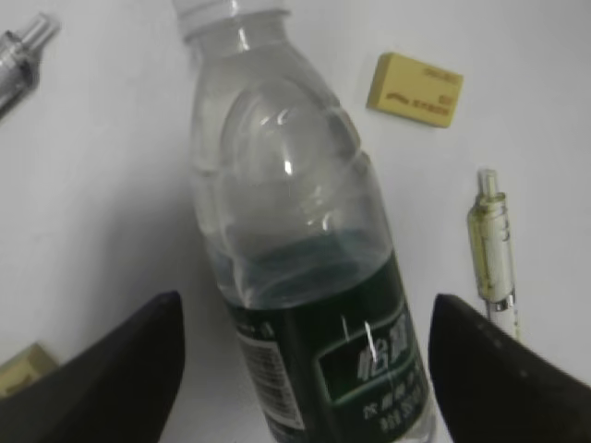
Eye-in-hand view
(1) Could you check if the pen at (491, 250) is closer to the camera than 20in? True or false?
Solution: True
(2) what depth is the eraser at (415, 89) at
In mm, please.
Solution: Approx. 163mm
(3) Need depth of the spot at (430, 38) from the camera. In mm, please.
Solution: Approx. 174mm
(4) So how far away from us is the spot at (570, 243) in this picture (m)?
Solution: Approx. 0.210m
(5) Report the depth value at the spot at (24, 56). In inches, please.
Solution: Approx. 5.6in
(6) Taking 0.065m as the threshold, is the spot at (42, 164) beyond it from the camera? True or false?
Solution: True
